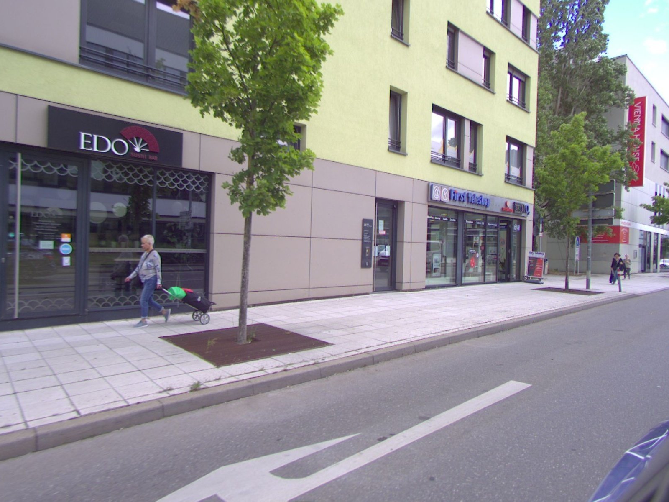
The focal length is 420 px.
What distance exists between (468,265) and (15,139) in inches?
610

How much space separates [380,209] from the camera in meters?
14.8

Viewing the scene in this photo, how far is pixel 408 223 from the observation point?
1329 cm

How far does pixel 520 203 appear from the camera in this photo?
61.3 feet

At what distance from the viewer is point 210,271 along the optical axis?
8747 millimetres

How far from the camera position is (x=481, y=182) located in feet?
53.8

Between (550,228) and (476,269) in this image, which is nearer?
(476,269)

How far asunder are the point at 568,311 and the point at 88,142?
11.5 metres

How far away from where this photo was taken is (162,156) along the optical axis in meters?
7.77

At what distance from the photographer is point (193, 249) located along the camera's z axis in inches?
338

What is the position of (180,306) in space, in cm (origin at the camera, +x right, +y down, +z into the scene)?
(-290, 100, 763)

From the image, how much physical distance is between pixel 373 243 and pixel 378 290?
5.03 ft

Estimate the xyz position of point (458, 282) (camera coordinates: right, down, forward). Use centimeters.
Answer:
(460, 112, 1580)

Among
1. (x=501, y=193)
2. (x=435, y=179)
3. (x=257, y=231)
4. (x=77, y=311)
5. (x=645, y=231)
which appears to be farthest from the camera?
(x=645, y=231)

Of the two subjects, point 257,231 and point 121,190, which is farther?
point 121,190

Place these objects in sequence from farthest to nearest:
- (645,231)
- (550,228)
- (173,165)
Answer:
(645,231) → (550,228) → (173,165)

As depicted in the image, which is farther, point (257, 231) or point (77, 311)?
point (257, 231)

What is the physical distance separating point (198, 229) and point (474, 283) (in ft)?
37.4

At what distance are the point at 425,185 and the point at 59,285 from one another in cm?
1075

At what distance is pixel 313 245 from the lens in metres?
10.6

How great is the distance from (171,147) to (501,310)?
27.2 feet

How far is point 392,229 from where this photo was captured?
13.5 metres

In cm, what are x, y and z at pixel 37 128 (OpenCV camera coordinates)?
(-484, -192, 643)
